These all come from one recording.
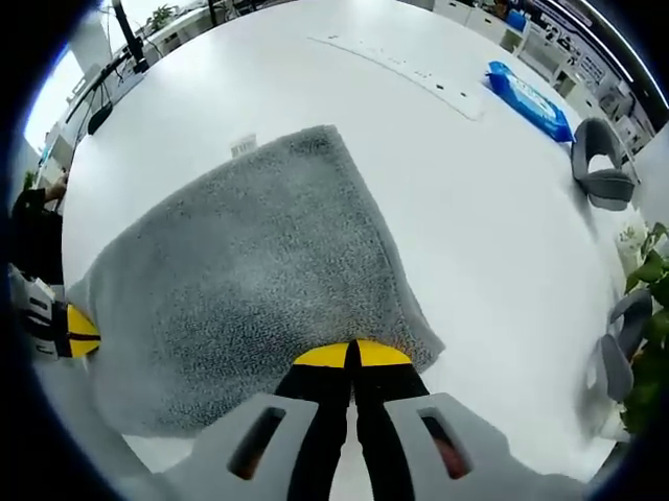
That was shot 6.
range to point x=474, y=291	13 cm
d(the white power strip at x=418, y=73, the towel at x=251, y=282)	30 cm
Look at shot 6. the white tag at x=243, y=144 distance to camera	16 cm
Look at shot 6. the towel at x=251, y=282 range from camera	12 cm
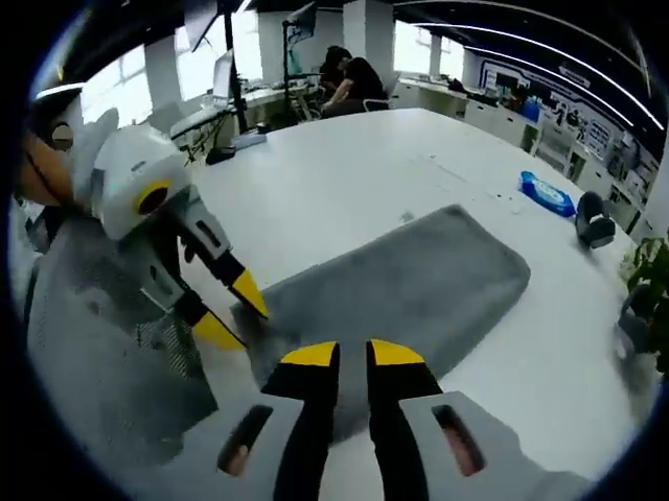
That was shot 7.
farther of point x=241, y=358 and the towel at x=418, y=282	the towel at x=418, y=282
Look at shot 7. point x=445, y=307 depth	22 cm
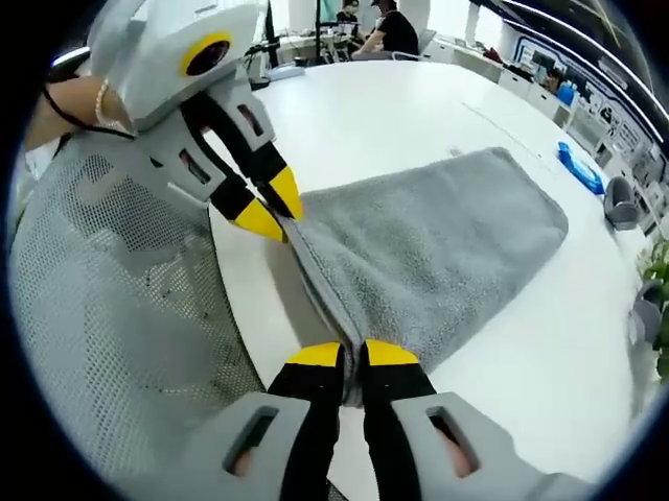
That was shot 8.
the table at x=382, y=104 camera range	37 cm
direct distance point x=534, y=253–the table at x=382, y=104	36 cm
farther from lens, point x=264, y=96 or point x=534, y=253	point x=264, y=96
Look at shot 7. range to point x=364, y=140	58 cm
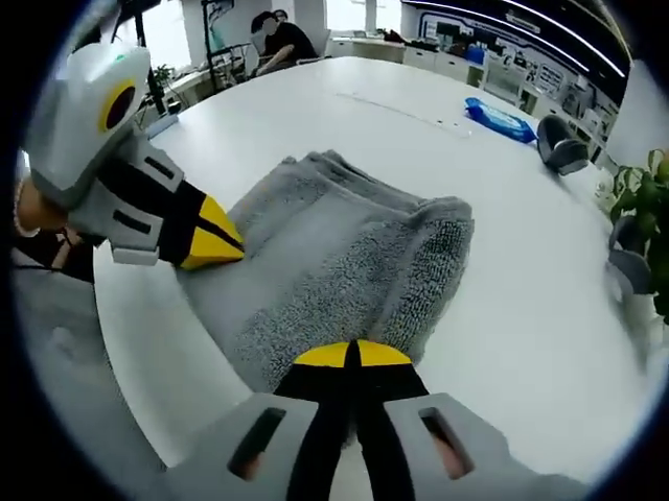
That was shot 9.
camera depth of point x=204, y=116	39 cm
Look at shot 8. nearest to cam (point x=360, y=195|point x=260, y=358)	point x=260, y=358
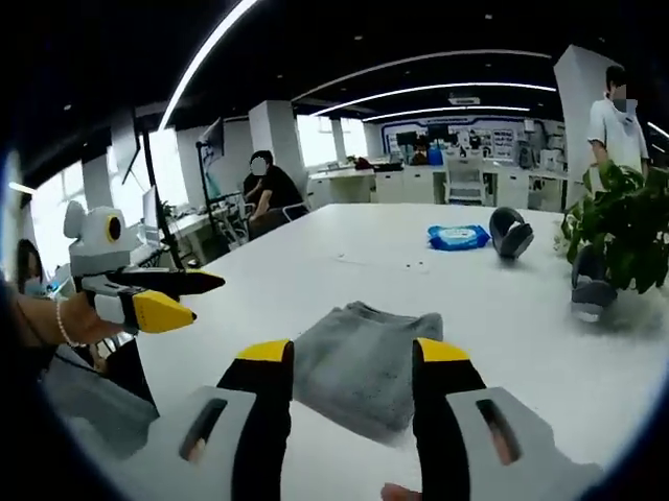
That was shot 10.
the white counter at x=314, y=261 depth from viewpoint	62 cm
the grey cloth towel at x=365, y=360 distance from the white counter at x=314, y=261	40 cm
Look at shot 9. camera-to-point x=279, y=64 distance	146 cm
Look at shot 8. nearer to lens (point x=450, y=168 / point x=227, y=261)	point x=227, y=261
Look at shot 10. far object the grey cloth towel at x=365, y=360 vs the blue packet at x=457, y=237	the blue packet
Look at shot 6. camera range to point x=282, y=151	15 cm
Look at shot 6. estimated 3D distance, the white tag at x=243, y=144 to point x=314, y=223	10 cm
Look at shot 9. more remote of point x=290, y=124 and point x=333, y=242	point x=290, y=124
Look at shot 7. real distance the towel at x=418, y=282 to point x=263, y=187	34 cm
